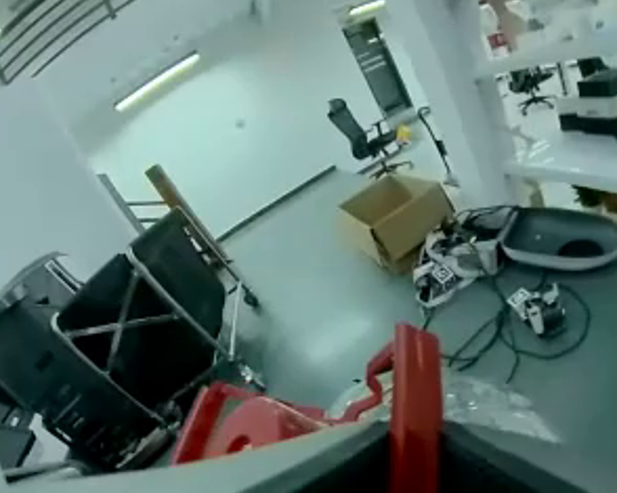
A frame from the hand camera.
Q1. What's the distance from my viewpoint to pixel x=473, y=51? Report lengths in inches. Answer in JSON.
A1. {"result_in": 40.7}

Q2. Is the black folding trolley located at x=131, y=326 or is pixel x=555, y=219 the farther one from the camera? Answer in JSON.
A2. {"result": "black folding trolley located at x=131, y=326"}

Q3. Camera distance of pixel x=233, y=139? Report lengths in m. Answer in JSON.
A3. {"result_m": 4.629}

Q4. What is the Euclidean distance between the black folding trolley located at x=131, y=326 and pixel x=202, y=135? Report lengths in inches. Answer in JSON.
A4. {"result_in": 150.7}

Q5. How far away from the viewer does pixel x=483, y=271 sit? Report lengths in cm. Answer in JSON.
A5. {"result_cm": 101.4}

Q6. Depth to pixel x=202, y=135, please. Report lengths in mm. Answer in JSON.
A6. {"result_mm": 4544}

